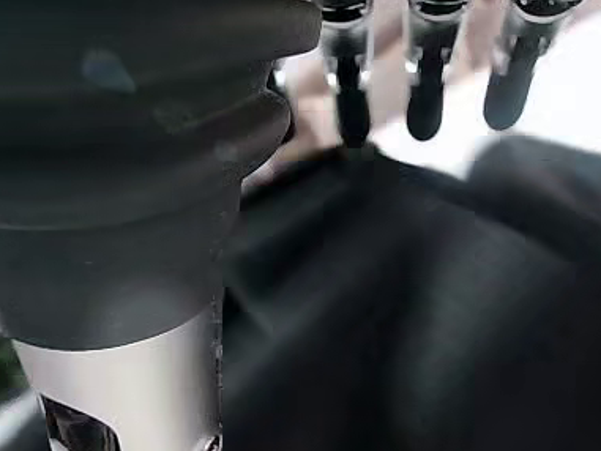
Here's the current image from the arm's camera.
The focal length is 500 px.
Q: How much distance separates the camera from pixel [51, 339]?
A: approx. 6.8 centimeters
Q: Pixel [166, 336] — depth?
A: approx. 7.2 centimeters
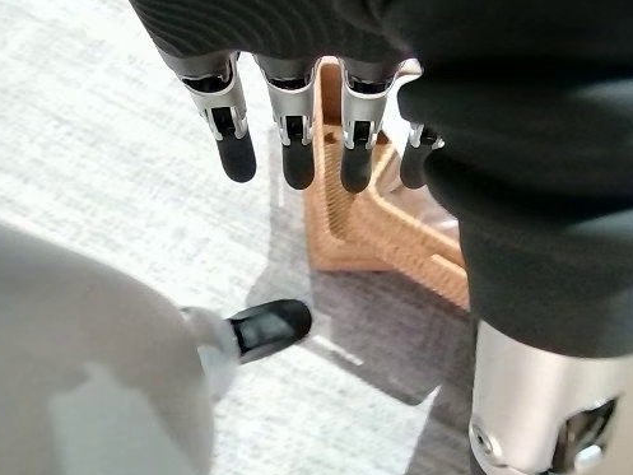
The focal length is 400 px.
Q: How much distance separates the camera from pixel [283, 322]?
A: approx. 53.7 centimeters
Q: Pixel [461, 15] — depth?
A: approx. 5.3 centimeters
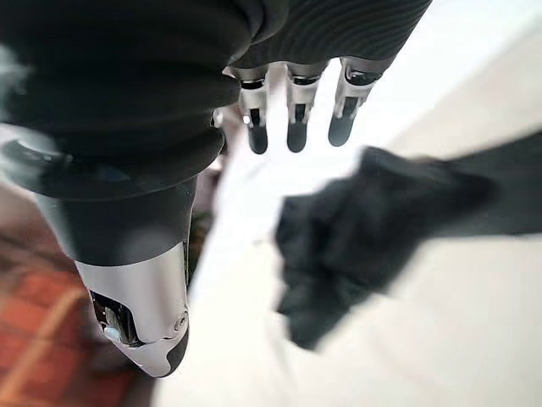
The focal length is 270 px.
Q: How much distance separates the camera from pixel [90, 224]?
A: approx. 6.5 centimeters
Q: Pixel [179, 342] — depth?
A: approx. 10.4 centimeters
